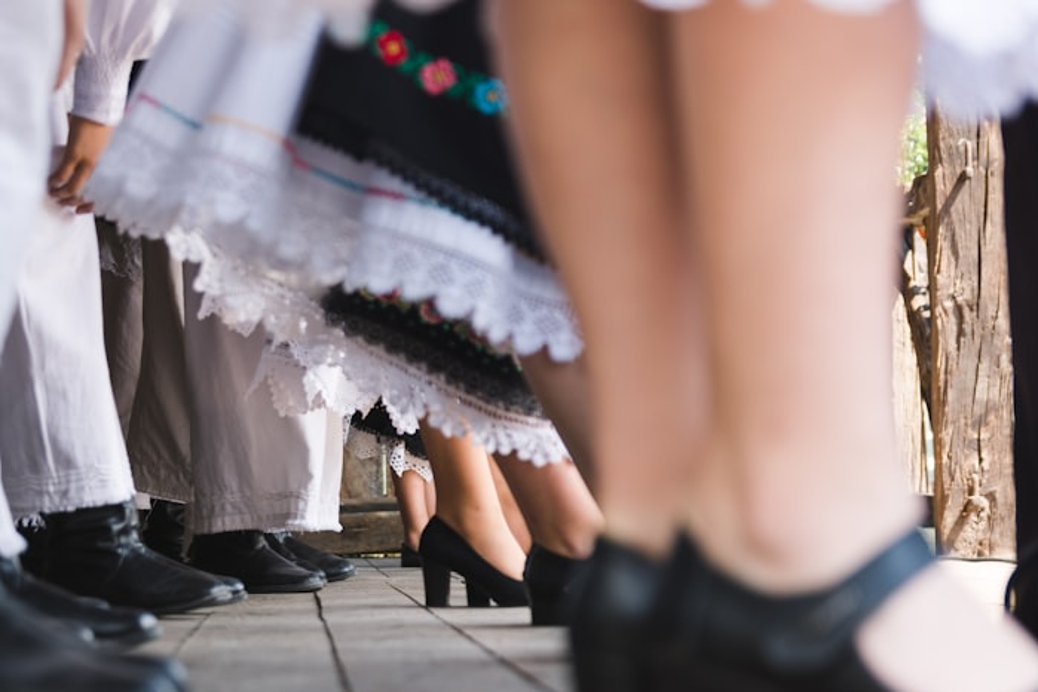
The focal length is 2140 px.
Operator: For this photo, is the wooden post near [971, 343] or the black high heel shoe near [617, 663] closer to the camera?
Robot: The black high heel shoe.
